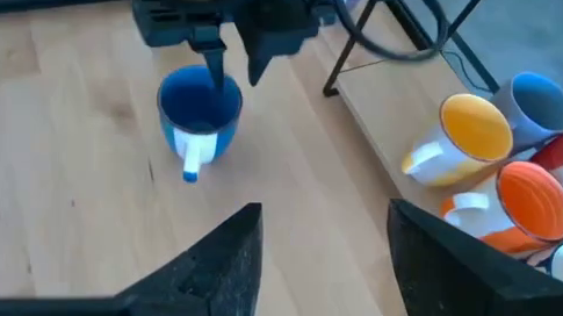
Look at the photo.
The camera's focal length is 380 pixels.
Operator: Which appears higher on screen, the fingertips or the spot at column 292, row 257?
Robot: the fingertips
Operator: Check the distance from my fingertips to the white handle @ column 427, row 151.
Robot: 31.7cm
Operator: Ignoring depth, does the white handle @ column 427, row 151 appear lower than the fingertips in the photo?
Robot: no
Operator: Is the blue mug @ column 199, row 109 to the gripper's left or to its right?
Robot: left
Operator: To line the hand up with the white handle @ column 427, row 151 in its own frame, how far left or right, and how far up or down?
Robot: 13.3cm right, 7.8cm down
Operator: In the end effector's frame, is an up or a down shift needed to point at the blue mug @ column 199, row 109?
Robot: down
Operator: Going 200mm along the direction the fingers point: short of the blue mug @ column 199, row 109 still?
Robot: yes
